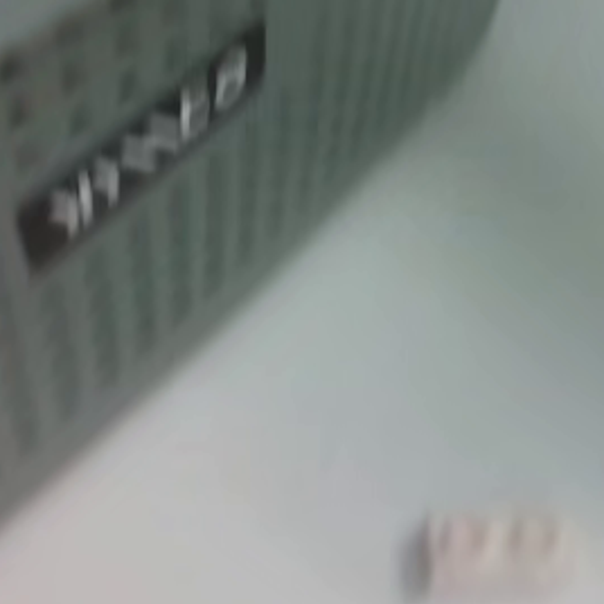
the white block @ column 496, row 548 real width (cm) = 1.8
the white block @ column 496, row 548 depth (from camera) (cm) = 29.4
